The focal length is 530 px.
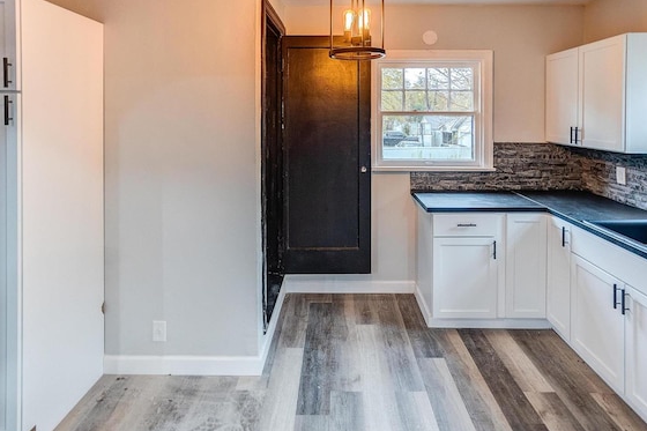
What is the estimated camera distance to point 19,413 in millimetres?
2322

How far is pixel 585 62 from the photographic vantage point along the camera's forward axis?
362 centimetres

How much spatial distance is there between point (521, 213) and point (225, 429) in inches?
93.2

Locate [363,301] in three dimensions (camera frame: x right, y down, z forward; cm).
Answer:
(33, 71, 446)

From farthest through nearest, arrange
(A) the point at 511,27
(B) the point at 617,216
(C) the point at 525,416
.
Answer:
1. (A) the point at 511,27
2. (B) the point at 617,216
3. (C) the point at 525,416

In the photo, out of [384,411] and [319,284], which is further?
[319,284]

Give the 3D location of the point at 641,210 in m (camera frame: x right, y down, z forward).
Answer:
(2.06, -0.03, 3.43)

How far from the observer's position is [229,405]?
276cm

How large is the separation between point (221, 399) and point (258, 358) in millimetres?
351

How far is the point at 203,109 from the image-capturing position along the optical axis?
298 cm

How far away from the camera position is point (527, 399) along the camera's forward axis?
9.12 ft

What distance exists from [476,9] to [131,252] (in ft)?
10.7

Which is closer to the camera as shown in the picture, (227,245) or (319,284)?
(227,245)

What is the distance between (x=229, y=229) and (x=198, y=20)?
1.17 m

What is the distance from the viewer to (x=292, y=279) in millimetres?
4676

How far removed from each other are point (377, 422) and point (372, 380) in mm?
443

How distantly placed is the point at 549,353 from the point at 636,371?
885mm

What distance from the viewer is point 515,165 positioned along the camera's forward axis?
443 cm

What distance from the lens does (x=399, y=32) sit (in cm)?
436

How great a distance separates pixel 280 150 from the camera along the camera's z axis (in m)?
4.23

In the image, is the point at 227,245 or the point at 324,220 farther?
the point at 324,220

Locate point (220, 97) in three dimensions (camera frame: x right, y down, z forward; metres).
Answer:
(-0.57, -0.66, 2.97)

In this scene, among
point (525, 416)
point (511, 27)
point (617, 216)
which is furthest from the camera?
point (511, 27)
